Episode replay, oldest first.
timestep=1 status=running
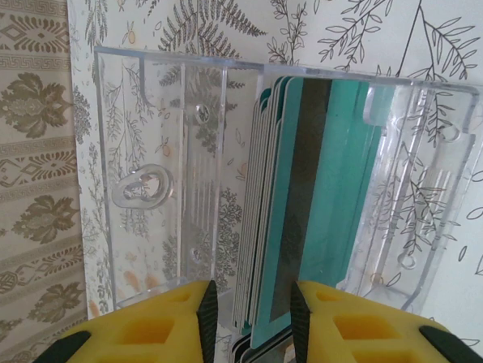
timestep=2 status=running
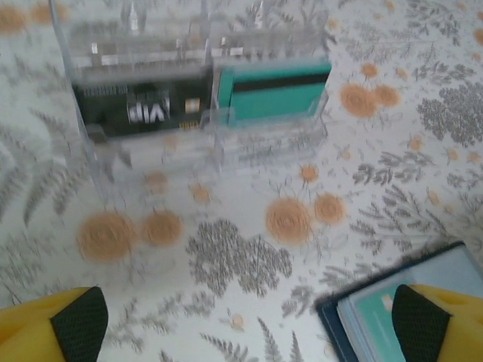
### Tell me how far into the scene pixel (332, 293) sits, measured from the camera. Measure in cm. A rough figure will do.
~26 cm

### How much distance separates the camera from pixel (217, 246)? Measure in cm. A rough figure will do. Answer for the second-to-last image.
~23 cm

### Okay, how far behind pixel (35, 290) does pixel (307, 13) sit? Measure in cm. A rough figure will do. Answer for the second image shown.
~19 cm

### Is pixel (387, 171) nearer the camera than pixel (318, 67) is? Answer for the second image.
No

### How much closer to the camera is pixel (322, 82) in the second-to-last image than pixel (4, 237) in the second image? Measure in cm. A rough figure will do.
14 cm

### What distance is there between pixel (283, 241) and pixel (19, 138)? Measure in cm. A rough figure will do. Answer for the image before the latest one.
~35 cm

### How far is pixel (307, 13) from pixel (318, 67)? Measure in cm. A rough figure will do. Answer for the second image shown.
~19 cm

